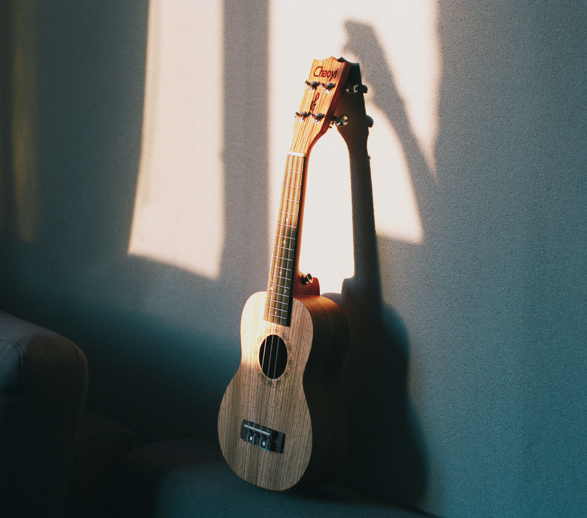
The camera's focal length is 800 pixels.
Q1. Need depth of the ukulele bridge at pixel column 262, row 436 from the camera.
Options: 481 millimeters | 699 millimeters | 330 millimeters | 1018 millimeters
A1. 1018 millimeters

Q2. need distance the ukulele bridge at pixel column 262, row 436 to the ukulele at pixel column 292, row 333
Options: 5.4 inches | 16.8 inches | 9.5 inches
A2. 5.4 inches

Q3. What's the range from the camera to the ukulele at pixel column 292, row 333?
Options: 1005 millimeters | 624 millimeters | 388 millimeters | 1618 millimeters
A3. 1005 millimeters

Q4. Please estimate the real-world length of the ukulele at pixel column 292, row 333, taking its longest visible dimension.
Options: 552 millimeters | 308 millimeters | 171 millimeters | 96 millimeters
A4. 552 millimeters

